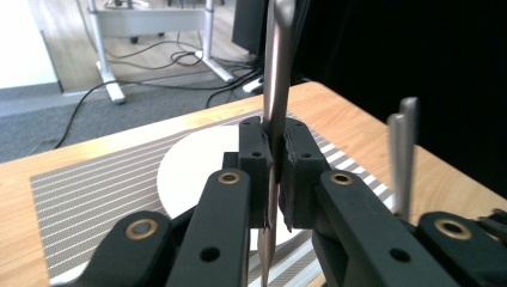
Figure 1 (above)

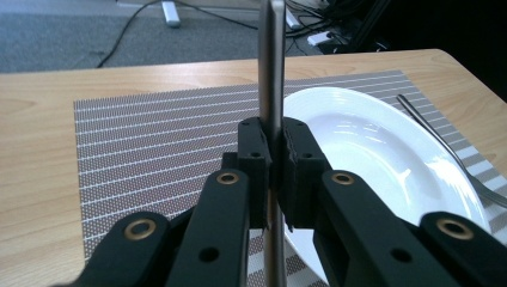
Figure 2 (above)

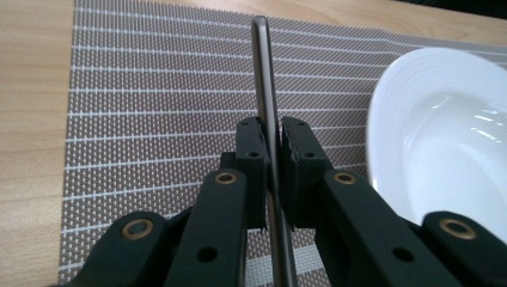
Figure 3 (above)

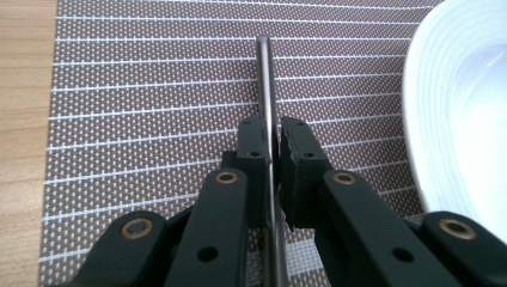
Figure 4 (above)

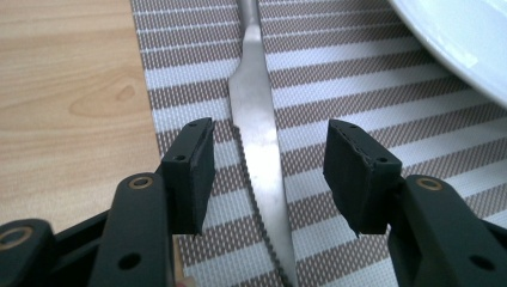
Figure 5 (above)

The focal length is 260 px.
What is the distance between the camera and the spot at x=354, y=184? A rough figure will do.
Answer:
~80 millimetres.
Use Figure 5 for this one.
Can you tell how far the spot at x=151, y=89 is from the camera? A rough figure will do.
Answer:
~123 millimetres.
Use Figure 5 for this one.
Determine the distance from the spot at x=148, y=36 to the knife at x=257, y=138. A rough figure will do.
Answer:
~79 millimetres.
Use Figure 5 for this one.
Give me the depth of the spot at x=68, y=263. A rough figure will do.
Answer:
~57 millimetres.
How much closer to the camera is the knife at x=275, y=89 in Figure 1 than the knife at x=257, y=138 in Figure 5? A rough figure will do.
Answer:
32 millimetres.
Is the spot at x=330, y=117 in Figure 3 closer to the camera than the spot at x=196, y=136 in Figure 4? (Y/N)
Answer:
N.
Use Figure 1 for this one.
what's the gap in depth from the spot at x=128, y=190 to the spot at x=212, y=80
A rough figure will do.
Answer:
~1545 millimetres.
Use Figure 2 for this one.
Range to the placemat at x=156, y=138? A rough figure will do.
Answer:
~231 millimetres.
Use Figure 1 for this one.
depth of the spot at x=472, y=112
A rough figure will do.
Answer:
~966 millimetres.
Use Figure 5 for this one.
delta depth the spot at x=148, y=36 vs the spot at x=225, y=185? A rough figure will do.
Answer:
~23 millimetres.
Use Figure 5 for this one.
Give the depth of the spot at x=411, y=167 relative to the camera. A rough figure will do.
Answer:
~130 millimetres.
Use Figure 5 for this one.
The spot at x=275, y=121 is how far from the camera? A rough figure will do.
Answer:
~127 millimetres.
